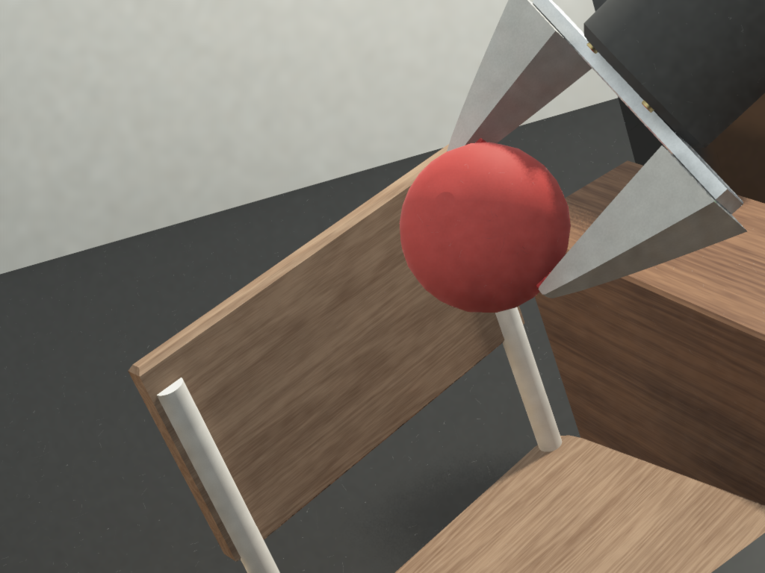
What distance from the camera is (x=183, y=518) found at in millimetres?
2396

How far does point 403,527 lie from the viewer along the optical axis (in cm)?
215.6

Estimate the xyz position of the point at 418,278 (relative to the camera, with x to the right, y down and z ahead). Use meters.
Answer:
(0.013, -0.003, 0.461)

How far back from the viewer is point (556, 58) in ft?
1.540

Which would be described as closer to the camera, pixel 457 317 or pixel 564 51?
pixel 564 51

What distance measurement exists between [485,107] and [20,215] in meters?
3.414

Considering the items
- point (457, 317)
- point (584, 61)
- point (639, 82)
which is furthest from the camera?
point (457, 317)

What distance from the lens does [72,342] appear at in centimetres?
322.6

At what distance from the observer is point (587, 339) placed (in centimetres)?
157.6

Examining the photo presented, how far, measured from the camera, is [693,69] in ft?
1.368

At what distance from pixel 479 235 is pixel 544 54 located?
3.09 inches

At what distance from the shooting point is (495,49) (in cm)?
47.6

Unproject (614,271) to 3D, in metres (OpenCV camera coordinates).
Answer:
(0.081, -0.005, 0.439)

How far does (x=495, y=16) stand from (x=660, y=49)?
296.1 centimetres

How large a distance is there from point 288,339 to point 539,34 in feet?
2.493

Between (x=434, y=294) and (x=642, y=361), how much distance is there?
1061 mm

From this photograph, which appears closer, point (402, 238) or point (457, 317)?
point (402, 238)

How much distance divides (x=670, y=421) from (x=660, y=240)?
1.113 meters

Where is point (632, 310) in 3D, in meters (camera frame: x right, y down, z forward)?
(0.286, 0.027, 1.434)

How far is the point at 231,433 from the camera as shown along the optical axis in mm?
1172

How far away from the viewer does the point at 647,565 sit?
1244 mm

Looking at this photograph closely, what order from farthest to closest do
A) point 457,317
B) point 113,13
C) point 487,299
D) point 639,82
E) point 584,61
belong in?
point 113,13 > point 457,317 > point 584,61 > point 487,299 > point 639,82
